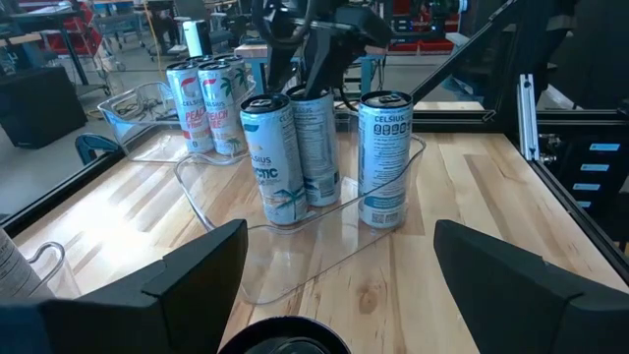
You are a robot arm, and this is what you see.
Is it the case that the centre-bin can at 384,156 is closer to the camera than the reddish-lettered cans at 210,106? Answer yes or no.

Yes.

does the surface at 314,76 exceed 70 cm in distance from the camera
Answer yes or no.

No.

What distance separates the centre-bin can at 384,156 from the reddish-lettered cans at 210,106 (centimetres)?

34.3 cm.

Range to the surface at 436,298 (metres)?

0.312 m.

